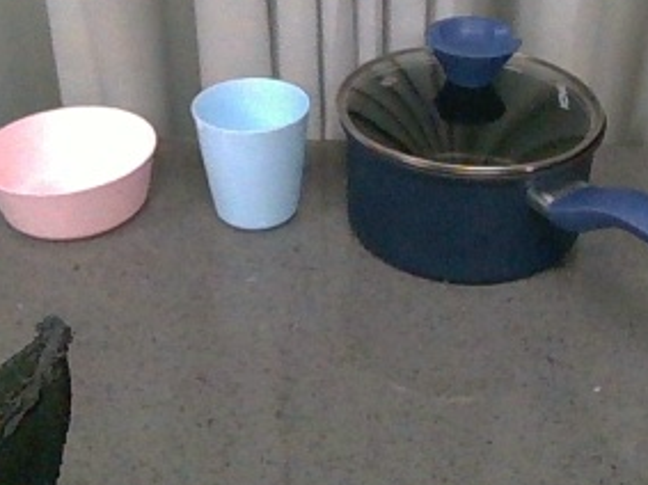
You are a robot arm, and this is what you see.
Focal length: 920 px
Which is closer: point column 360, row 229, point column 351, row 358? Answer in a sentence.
Point column 351, row 358 is the nearer one.
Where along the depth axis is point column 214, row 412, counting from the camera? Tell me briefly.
Close to 48 centimeters.
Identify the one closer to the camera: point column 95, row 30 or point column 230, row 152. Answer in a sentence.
Point column 230, row 152 is in front.
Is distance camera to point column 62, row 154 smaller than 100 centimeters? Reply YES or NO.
YES.
